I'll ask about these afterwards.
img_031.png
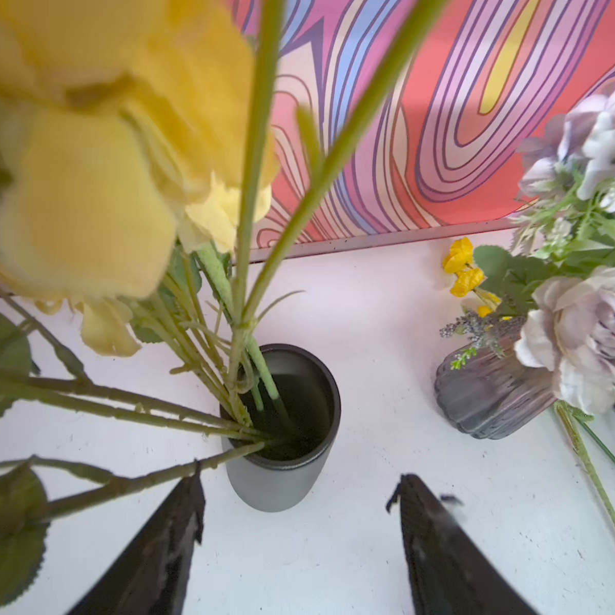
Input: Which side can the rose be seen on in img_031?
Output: right
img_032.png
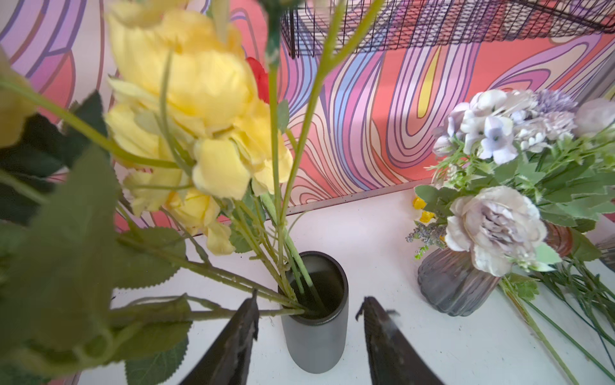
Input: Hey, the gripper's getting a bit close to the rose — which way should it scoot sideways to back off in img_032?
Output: left
